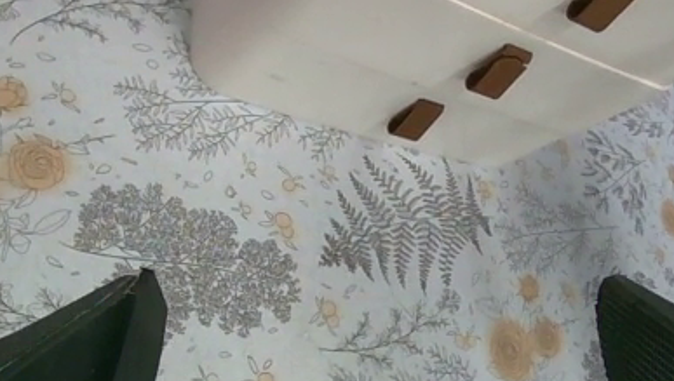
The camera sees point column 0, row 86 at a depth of 39 centimeters.
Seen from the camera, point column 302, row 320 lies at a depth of 44 centimeters.
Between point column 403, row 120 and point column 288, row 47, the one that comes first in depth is point column 288, row 47.
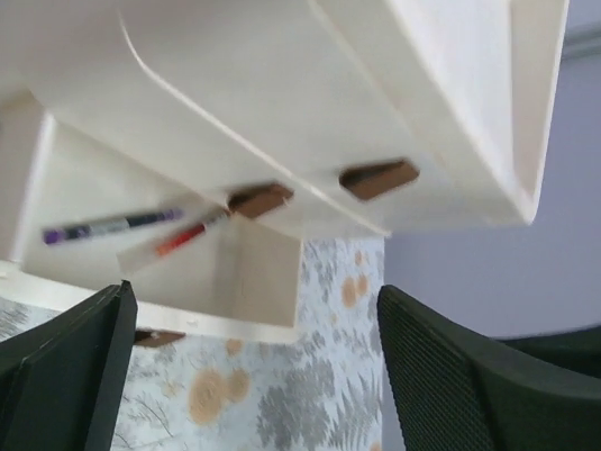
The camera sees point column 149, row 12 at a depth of 17 centimeters.
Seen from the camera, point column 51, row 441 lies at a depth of 9 centimeters.
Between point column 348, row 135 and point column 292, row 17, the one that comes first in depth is point column 292, row 17.
